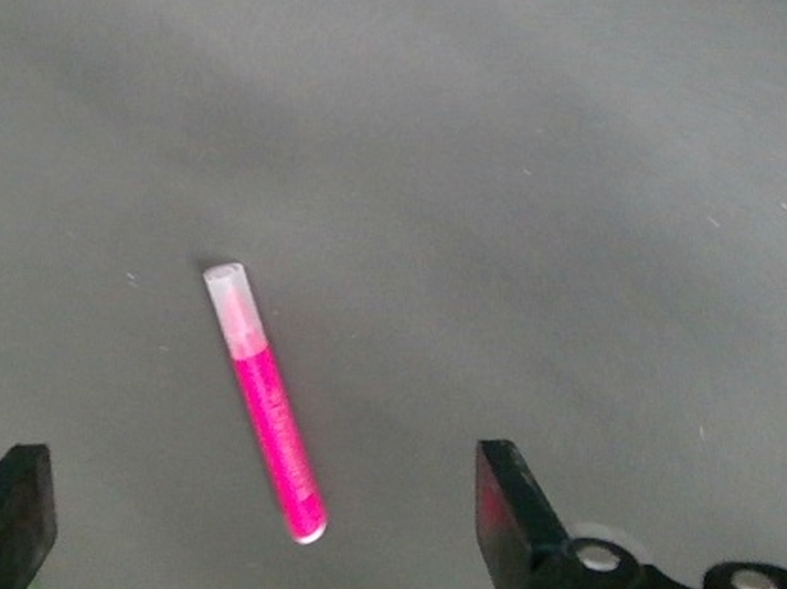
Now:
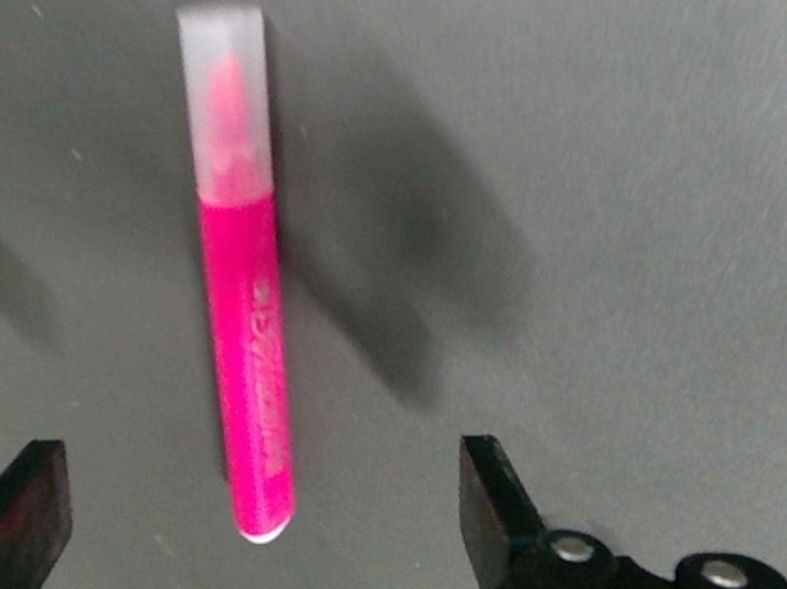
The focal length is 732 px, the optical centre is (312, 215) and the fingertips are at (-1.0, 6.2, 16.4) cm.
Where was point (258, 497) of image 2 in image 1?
[303, 512]
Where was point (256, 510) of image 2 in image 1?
[304, 520]
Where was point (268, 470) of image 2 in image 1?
[302, 495]
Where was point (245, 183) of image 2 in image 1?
[253, 345]
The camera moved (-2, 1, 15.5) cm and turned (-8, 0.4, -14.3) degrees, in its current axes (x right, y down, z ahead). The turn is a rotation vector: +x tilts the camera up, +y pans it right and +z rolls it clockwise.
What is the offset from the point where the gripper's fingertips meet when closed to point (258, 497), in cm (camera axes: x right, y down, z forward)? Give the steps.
Match in image 1: (303, 512)
Lens distortion: small
With the camera's turn undone = (303, 512) rotated by (8, -0.4, 14.3) degrees = (241, 388)
Shift in y = 388 - 497 = -109 px
Pixels from centre = 388 - 215 = 173 px
Depth = (focal length * move down - pixels from centre * move ahead) / shift = (732 * 1 - 173 * 15.5) / (-109) = (732 - 2681.5) / (-109) = -1949.5 / (-109) = 17.9 cm
Right of the camera = (x - centre x) * depth / focal length = (258 - 312) * 17.9 / 732 = -1.3 cm
Down from the camera = (y - centre y) * depth / focal length = (497 - 215) * 17.9 / 732 = 6.9 cm
From the fingertips = (right, down, depth) - fingertips = (-1.3, 6.9, 17.9) - (-1.0, 6.2, 16.4) = (-0.3, 0.7, 1.5) cm
Would the fingertips close on that exact spot? maybe
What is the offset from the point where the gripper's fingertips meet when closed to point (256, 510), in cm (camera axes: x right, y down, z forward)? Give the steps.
Match in image 1: (304, 520)
Lens distortion: small
With the camera's turn undone = (304, 520) rotated by (8, -0.4, 14.3) degrees = (240, 396)
Shift in y = 396 - 510 = -114 px
Pixels from centre = 396 - 215 = 181 px
Depth = (focal length * move down - pixels from centre * move ahead) / shift = (732 * 1 - 181 * 15.5) / (-114) = (732 - 2805.5) / (-114) = -2073.5 / (-114) = 18.2 cm
Right of the camera = (x - centre x) * depth / focal length = (256 - 312) * 18.2 / 732 = -1.4 cm
Down from the camera = (y - centre y) * depth / focal length = (510 - 215) * 18.2 / 732 = 7.3 cm
From the fingertips = (right, down, depth) - fingertips = (-1.4, 7.3, 18.2) - (-1.0, 6.2, 16.4) = (-0.4, 1.1, 1.8) cm
Would the fingertips close on that exact spot? no
